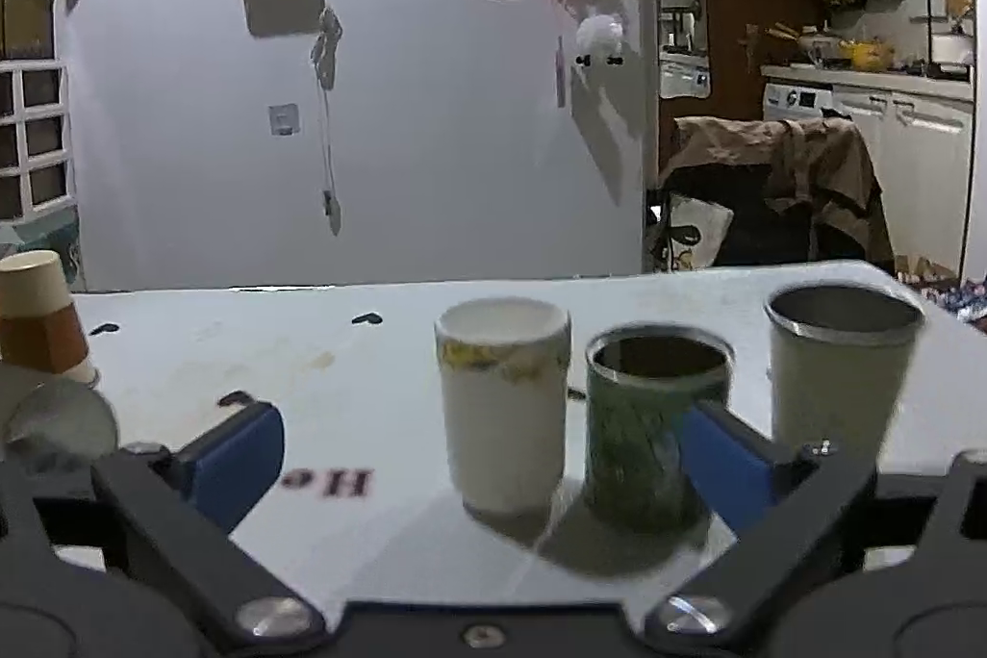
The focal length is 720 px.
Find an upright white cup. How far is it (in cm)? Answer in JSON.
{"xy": [503, 398], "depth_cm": 32.0}
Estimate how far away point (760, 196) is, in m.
1.267
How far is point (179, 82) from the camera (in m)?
1.249
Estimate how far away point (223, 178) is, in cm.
129.5
